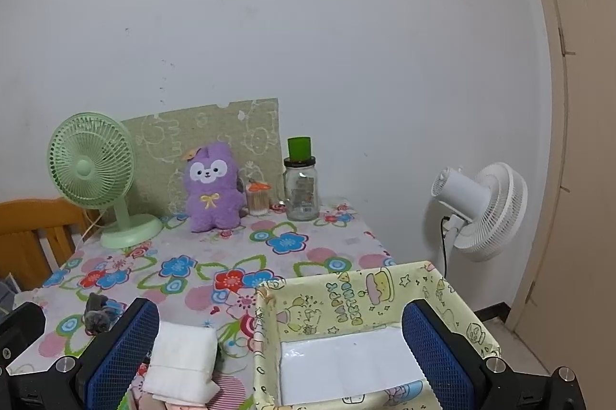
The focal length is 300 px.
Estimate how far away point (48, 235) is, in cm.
75.8
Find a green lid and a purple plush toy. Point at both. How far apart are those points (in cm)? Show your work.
Green lid: at (299, 149), depth: about 63.2 cm
Purple plush toy: at (213, 187), depth: about 66.4 cm
Gap across the image: about 21.2 cm
Depth gap = 66.4 - 63.2 = 3.2 cm
Total distance = sqrt(gap across the image^2 + depth gap^2) = sqrt(21.2^2 + 3.2^2) = 21.4 cm
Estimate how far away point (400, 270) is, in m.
0.303
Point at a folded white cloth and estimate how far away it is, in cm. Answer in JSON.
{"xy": [183, 356], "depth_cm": 26.8}
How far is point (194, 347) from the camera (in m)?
0.276
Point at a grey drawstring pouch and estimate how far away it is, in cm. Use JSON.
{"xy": [98, 313], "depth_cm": 35.0}
